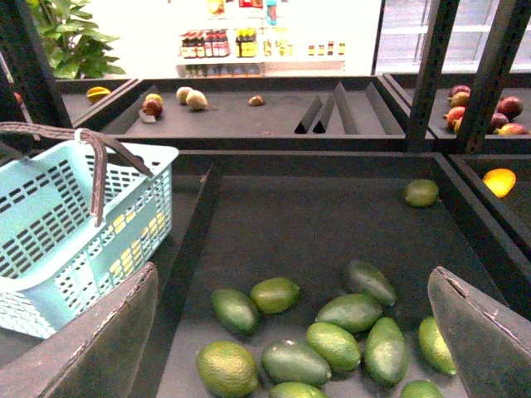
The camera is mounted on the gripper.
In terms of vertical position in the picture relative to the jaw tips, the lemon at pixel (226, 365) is further down.
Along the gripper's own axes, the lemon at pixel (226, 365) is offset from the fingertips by 6.1cm left, 33.1cm down and 19.1cm forward.
